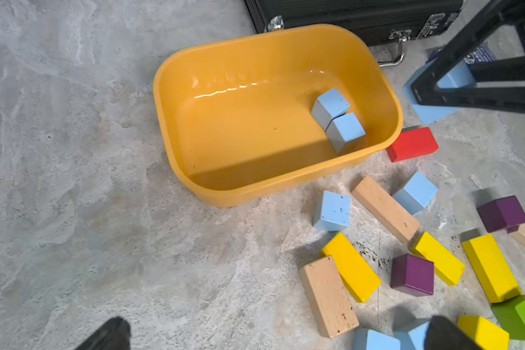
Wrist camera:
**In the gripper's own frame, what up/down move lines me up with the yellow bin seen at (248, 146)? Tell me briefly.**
The gripper should go 5.8 centimetres down.

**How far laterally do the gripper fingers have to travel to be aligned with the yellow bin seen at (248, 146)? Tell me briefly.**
Something like 3.3 centimetres to the left.

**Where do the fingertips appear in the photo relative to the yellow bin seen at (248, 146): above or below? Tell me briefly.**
The fingertips appear below the yellow bin seen at (248, 146) in the photo.

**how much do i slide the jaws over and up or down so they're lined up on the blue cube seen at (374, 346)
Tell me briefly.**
Slide 8.3 centimetres to the right and 16.0 centimetres down.

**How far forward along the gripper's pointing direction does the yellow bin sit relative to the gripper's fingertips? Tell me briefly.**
The yellow bin: 25.2 centimetres.

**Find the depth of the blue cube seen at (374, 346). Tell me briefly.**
About 25.2 centimetres from the camera.

